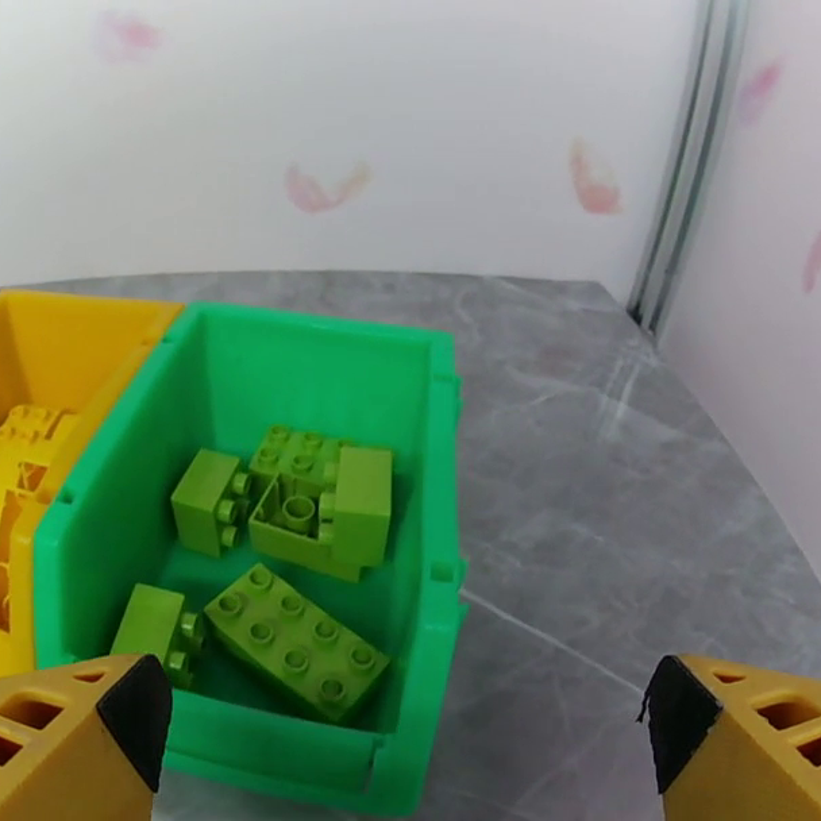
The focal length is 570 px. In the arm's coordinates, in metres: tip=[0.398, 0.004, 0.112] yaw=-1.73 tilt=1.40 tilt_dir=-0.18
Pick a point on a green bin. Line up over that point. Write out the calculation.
Green bin: at (296, 357)
Going straight down, the gripper lands at: (383, 789)
Gap right in the picture: about -0.043 m
Gap up in the picture: about 0.167 m
Picture right, in the arm's axes = (cos(yaw), sin(yaw)) = (cos(-1.73), sin(-1.73)) = (-0.159, -0.987)
Picture up, in the arm's axes = (-sin(yaw), cos(yaw)) = (0.987, -0.159)
Move = gap right * picture right + gap up * picture up = -0.043 * (-0.159, -0.987) + 0.167 * (0.987, -0.159) = (0.172, 0.016) m
Goal = tip + move = (0.398, 0.004) + (0.172, 0.016) = (0.570, 0.020) m
Length of the move = sqrt(0.172^2 + 0.016^2) = 0.173 m
Lined up before the move (within 0.02 m)? 0.173 >= 0.02, so no
